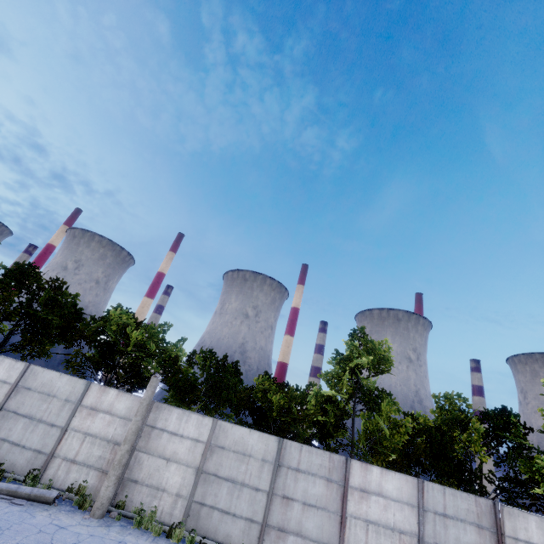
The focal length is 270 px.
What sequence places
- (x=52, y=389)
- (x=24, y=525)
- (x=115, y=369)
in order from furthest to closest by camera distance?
1. (x=115, y=369)
2. (x=52, y=389)
3. (x=24, y=525)

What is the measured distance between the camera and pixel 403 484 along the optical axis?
36.0 ft

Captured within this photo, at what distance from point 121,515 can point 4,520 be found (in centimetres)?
347

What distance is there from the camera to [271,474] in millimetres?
10836

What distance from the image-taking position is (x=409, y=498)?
10758 mm

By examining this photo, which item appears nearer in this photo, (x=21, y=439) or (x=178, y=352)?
(x=21, y=439)

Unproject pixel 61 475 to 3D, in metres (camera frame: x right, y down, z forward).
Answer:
(-8.16, 7.90, 10.55)

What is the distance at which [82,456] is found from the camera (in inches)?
428

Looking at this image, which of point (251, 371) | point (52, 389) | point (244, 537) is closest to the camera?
point (244, 537)

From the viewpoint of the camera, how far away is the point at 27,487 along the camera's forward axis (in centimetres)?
915

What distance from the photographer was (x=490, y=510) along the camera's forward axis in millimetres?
10617

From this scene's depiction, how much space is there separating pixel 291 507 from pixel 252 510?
5.03 ft

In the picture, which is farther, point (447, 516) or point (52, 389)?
point (52, 389)

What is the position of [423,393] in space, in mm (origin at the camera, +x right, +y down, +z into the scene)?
(42429, 33872, 76062)

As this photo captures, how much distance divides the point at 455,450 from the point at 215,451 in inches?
631

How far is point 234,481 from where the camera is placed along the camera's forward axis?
10688 millimetres

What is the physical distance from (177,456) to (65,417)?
5041mm

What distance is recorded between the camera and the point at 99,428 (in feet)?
37.1

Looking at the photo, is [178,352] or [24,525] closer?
[24,525]

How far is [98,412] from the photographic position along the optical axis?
38.0ft

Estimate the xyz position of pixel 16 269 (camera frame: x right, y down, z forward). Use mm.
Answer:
(-17035, -198, 18141)

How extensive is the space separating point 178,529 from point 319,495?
5.25m

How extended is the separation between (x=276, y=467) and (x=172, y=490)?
410cm
